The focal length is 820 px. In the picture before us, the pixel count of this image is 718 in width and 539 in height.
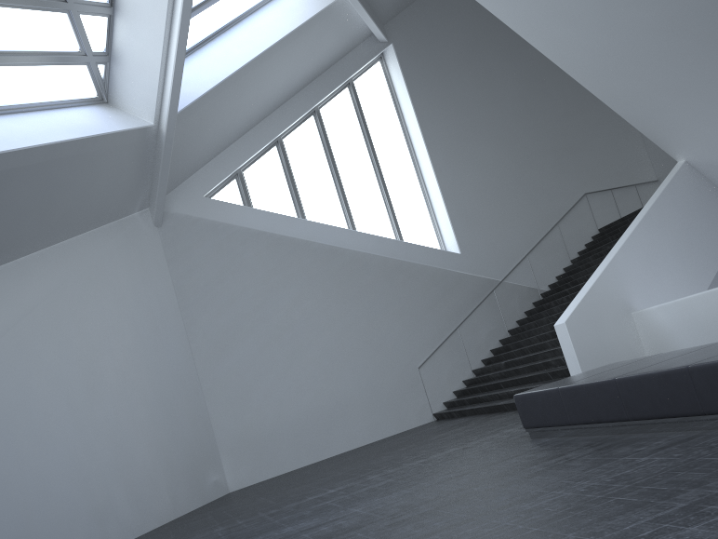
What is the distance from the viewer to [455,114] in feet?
72.7

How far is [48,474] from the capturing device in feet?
37.6

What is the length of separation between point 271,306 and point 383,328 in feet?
9.34

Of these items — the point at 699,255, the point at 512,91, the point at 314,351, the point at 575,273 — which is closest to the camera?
the point at 699,255

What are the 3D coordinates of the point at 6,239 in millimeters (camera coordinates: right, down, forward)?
(-5178, -436, 12061)

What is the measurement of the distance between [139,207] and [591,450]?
11236mm

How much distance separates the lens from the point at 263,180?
1932 centimetres

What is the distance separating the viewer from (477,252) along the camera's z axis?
69.6 ft

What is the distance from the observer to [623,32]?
13268 mm

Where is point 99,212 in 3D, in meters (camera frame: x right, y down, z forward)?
(-4.65, -1.02, 14.73)

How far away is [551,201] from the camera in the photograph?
23130 mm

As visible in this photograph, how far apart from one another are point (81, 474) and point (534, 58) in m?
18.0

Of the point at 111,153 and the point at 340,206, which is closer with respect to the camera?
the point at 111,153

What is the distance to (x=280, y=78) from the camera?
18.6m

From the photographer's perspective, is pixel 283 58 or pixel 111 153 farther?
pixel 283 58

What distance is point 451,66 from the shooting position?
2260 cm

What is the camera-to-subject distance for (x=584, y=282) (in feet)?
62.8

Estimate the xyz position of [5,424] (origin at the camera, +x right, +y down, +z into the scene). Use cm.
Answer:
(-473, 206, 1097)

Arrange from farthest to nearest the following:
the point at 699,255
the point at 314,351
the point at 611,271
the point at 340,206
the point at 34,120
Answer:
the point at 340,206
the point at 314,351
the point at 699,255
the point at 611,271
the point at 34,120

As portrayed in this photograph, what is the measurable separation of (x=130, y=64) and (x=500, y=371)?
970cm

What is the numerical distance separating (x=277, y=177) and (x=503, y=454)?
11505 mm

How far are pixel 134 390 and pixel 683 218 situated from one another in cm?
1083

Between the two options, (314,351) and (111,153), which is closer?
(111,153)
